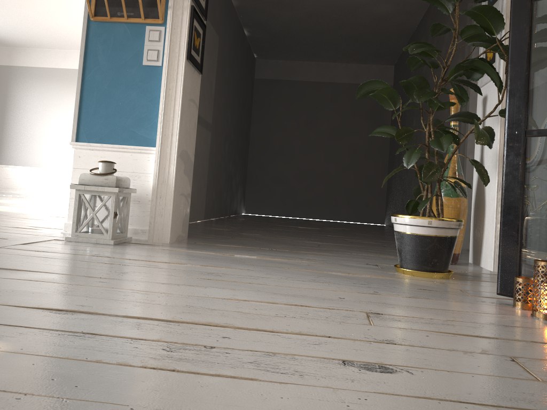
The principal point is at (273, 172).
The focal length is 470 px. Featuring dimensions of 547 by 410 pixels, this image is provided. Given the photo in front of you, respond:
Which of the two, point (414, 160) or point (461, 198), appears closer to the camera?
point (414, 160)

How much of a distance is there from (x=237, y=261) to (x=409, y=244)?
2.83ft

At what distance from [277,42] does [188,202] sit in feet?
17.8

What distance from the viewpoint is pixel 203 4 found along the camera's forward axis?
332 cm

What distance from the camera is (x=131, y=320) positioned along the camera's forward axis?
1176mm

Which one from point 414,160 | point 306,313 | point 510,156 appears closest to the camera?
point 306,313

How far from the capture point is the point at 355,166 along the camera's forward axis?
8.86 metres

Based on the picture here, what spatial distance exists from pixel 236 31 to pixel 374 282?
5639 millimetres

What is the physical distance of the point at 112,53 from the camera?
10.1 ft

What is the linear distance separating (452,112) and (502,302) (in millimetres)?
1555

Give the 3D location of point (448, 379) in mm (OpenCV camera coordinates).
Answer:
(343, 404, 925)

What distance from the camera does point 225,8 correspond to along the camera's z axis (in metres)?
6.13

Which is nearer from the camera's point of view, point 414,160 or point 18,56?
point 414,160

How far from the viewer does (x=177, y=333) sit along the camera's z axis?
1090 millimetres

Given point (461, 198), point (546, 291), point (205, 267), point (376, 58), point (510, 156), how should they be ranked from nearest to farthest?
point (546, 291) < point (510, 156) < point (205, 267) < point (461, 198) < point (376, 58)

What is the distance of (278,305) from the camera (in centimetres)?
147

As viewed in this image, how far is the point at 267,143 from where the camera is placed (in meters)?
9.03

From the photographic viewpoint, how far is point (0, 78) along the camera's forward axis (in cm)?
959

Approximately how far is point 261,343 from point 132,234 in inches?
82.7

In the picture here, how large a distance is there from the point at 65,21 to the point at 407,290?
7712mm

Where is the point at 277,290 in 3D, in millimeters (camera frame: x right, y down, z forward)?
(14, 425, 1710)

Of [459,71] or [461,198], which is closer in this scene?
[459,71]

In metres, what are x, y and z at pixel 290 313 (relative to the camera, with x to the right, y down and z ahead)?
(0.05, 0.41, 1.37)
